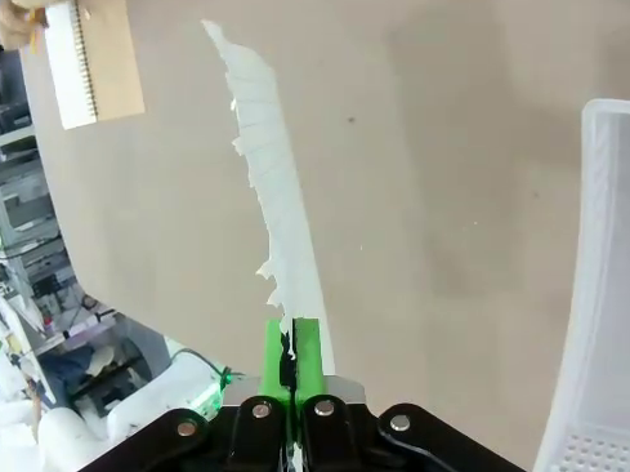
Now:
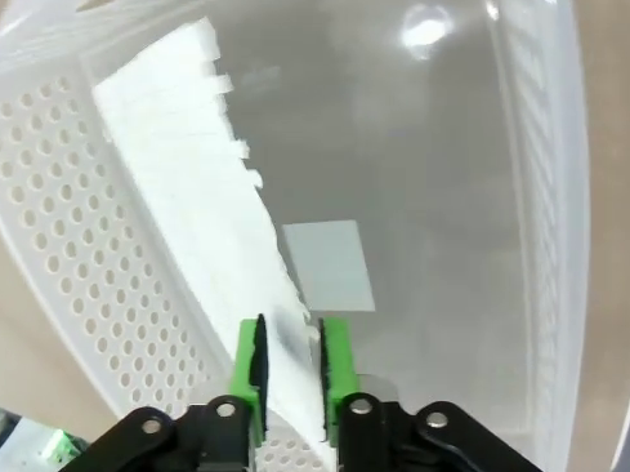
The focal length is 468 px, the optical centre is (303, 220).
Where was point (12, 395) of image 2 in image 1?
[241, 347]
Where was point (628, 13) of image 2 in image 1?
out of view
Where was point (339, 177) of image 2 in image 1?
out of view
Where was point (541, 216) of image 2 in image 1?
out of view
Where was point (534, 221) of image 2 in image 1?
out of view
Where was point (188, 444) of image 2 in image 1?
on the gripper
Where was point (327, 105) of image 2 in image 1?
out of view
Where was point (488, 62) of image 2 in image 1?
out of view
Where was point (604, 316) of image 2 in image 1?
out of view
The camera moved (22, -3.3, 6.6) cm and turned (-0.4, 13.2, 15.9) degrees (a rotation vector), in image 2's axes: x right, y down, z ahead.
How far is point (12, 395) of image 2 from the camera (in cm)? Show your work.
In image 1: (241, 347)
Lens distortion: too large to triangulate
Estimated depth ≈ 50.5 cm
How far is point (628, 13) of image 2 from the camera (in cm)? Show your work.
In image 1: out of view, so can't triangulate
Estimated depth ≈ 12.2 cm
